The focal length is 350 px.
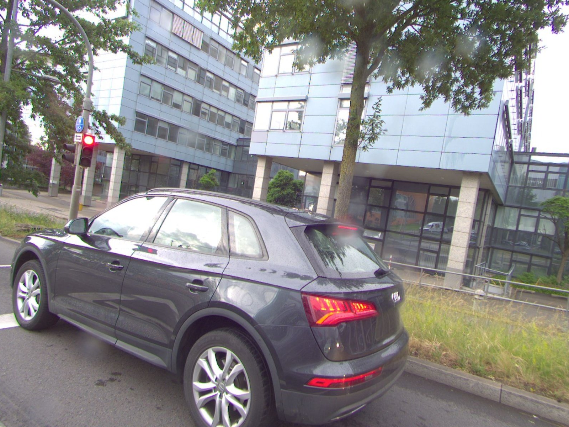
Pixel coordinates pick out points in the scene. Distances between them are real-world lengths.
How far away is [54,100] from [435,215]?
20.7 meters

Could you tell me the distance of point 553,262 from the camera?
84.3 ft

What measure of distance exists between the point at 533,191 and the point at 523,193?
2.13ft

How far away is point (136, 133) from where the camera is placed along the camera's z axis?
3384 centimetres

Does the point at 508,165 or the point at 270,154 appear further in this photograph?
the point at 508,165

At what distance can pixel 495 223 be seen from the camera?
28.0 meters

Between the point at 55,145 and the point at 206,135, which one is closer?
the point at 55,145

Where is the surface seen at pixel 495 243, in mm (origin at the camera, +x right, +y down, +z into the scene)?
(17041, 2314, 27829)

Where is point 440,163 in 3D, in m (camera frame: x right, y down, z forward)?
(7.30, -2.27, 16.33)

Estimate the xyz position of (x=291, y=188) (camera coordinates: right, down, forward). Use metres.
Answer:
(0.63, -2.07, 29.88)

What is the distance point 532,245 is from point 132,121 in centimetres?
3554

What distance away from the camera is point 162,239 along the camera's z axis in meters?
2.98

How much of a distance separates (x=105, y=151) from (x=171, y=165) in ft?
43.7

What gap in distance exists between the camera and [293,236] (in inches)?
95.0

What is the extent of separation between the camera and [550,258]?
2575 centimetres

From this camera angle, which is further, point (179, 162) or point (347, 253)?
point (179, 162)

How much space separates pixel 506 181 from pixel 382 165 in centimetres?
1334

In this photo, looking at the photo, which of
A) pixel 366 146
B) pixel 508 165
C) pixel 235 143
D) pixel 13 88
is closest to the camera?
pixel 366 146

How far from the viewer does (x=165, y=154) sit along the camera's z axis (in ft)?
120

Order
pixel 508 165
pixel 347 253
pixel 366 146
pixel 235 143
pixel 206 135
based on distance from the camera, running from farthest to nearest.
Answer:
1. pixel 235 143
2. pixel 206 135
3. pixel 508 165
4. pixel 366 146
5. pixel 347 253

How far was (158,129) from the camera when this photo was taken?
3552 cm

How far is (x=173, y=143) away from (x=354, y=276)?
37.0 meters

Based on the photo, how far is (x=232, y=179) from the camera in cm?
4562
